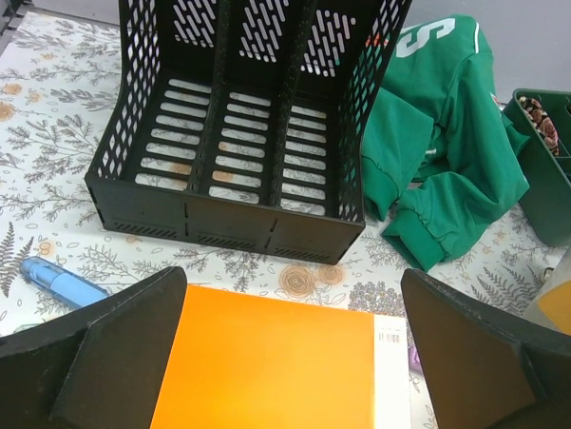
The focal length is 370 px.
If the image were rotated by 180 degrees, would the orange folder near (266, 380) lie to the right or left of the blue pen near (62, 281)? Left.
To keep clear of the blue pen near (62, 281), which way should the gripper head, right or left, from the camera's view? Right.
